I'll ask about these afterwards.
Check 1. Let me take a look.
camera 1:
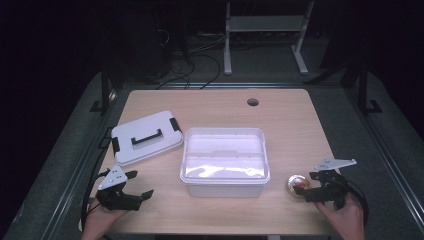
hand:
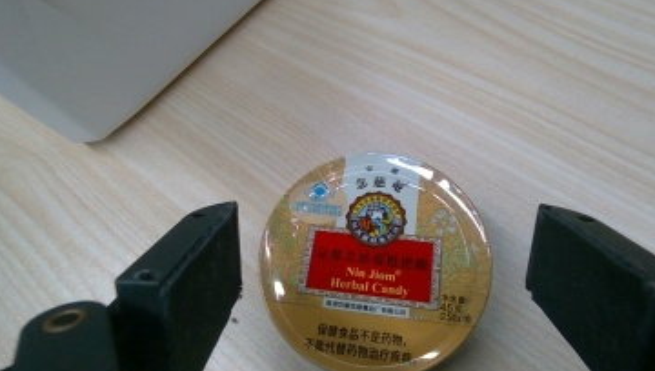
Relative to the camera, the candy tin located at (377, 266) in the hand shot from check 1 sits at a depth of 116 mm.
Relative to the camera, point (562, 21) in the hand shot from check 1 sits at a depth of 176 mm.
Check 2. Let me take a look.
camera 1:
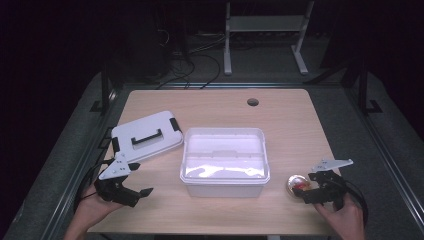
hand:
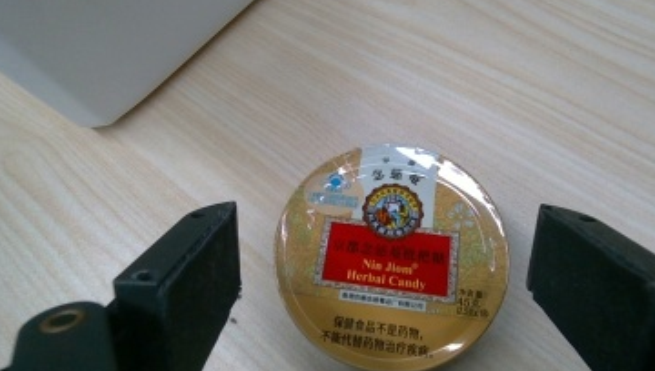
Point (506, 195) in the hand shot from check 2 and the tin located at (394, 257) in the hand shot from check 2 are 58 mm apart.
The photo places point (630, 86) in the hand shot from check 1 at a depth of 158 mm.
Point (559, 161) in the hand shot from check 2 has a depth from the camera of 147 mm.
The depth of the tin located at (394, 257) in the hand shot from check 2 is 115 mm.
